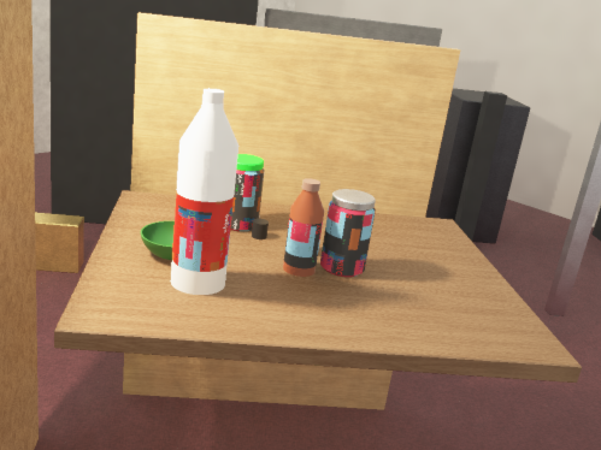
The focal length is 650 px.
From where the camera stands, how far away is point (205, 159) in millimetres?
937

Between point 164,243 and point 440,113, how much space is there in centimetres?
82.6

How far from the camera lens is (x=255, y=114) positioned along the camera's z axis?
160.4 cm

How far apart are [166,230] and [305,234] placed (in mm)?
262

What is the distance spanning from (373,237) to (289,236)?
0.286 meters

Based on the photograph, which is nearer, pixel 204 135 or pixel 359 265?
pixel 204 135

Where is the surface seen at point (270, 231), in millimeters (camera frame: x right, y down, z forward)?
(-60, 13, 1303)

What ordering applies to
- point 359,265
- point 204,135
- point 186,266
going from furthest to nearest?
point 359,265 > point 186,266 > point 204,135

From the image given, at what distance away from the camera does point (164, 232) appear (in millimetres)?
1174

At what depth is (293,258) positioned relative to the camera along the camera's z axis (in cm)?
111.9

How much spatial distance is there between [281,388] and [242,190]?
854 millimetres

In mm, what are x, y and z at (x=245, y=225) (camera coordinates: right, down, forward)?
(-108, 1, 1274)

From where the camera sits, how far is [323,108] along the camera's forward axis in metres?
1.615

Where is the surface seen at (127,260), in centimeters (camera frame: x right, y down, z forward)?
(-29.3, 6.0, 109.5)

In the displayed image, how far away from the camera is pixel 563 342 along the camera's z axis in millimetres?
2524

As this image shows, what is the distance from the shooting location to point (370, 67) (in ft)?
5.217

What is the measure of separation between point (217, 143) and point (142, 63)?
2.293 ft

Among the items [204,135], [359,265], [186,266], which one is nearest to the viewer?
[204,135]

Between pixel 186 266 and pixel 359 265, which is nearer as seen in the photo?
pixel 186 266

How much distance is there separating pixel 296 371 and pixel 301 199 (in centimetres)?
92.1

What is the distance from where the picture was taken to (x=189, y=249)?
3.244 ft

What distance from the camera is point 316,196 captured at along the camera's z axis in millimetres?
1095
